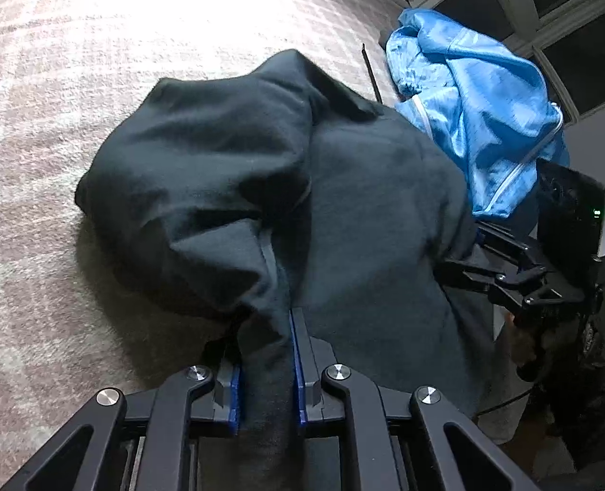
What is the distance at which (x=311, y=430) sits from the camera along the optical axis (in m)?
0.067

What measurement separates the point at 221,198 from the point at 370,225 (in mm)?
89

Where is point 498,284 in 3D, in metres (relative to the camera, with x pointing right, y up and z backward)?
(0.142, -0.029, -0.176)

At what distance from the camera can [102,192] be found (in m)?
0.093

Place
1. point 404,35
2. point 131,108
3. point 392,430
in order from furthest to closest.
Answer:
point 404,35
point 131,108
point 392,430

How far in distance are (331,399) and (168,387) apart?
1.75 inches

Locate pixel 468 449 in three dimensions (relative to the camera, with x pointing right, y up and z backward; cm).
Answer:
(4.2, -4.9, -5.0)

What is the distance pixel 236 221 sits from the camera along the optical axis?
0.341 feet

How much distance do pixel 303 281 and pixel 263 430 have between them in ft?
0.226

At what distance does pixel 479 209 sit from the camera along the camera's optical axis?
0.306 metres

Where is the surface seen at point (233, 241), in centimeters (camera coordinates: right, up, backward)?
(-2.2, 0.1, -9.4)

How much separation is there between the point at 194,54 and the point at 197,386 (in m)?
0.212

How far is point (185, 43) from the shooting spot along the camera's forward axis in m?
0.170

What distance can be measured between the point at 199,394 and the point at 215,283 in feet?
0.114

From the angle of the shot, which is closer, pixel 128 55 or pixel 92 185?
pixel 92 185

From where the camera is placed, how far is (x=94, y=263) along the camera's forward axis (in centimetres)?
11.4

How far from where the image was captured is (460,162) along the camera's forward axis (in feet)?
1.003

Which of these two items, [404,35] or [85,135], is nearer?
[85,135]

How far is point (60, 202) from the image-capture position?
10.7cm

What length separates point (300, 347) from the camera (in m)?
0.093

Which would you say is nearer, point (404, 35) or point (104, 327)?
point (104, 327)

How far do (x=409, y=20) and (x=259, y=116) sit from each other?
16.61 inches

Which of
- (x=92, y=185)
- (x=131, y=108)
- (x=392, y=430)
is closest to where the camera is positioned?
(x=392, y=430)
